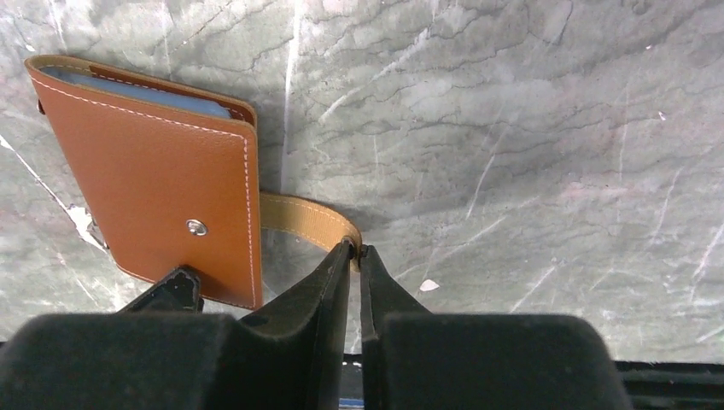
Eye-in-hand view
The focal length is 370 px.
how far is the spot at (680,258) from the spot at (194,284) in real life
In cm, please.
Roughly 21.0 cm
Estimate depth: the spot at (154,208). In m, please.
Roughly 0.144 m
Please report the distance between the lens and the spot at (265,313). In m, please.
Roughly 0.077 m
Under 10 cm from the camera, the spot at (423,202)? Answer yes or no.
No
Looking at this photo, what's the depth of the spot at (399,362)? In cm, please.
Roughly 3.0 cm
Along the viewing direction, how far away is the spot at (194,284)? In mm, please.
Roughly 162 mm
